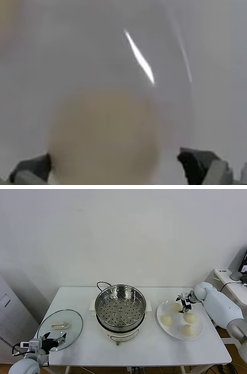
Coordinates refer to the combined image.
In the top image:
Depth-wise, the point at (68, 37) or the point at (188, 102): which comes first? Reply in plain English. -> Measured from the camera, the closer of the point at (68, 37) and the point at (188, 102) is the point at (68, 37).
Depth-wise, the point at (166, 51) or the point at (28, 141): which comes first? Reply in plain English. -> Measured from the camera, the closer of the point at (166, 51) and the point at (28, 141) is the point at (28, 141).
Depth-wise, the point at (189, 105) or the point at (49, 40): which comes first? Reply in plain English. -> Measured from the camera, the closer of the point at (189, 105) and the point at (49, 40) is the point at (49, 40).
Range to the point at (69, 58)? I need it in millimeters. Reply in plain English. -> The camera's distance to the point at (69, 58) comes out to 250 millimeters.
